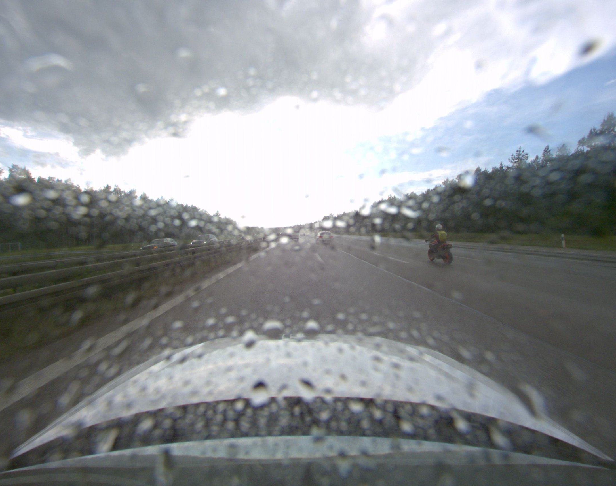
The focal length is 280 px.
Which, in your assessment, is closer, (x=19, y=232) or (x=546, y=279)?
(x=546, y=279)

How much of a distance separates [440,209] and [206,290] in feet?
199

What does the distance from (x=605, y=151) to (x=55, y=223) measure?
80.0m

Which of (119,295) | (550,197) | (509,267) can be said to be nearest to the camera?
(119,295)

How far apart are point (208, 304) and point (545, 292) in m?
7.50

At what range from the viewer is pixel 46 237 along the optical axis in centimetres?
4801

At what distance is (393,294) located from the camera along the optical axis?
6502 millimetres

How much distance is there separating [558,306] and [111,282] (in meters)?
9.07

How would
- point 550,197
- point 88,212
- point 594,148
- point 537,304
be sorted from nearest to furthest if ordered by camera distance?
point 537,304, point 594,148, point 550,197, point 88,212

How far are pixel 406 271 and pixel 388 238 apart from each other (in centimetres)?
7375

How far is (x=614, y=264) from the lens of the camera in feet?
37.9

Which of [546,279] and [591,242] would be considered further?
[591,242]

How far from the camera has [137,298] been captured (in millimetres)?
5991

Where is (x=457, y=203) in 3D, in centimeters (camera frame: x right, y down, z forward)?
(2565, -685, 4875)

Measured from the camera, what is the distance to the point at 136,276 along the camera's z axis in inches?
264

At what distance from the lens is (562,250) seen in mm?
18652

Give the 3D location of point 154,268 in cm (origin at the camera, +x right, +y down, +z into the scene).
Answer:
(-435, 71, 759)

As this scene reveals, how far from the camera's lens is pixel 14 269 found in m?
6.12

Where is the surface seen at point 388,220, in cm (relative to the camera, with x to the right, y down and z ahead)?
(2314, -657, 8104)

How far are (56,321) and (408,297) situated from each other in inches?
255

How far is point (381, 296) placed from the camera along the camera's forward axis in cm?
631

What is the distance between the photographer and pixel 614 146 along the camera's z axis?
92.9 ft

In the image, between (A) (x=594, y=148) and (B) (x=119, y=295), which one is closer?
(B) (x=119, y=295)
